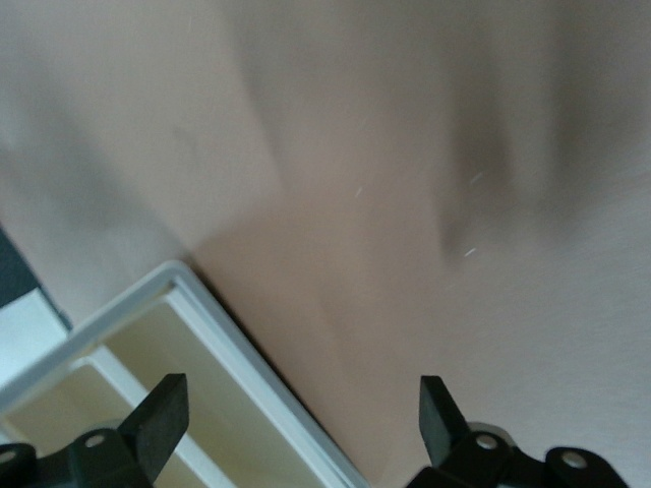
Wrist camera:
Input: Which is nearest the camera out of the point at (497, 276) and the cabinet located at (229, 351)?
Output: The point at (497, 276) is nearer.
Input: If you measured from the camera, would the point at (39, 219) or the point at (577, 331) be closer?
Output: The point at (577, 331) is closer.
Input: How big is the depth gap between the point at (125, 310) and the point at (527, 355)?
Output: Around 8.8 cm, I think.
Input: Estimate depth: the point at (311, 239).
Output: 23.2 cm, roughly.
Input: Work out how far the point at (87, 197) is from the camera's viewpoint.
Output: The depth is 37.3 cm.
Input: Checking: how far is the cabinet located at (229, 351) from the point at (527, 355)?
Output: Best guess: 22.7 cm.
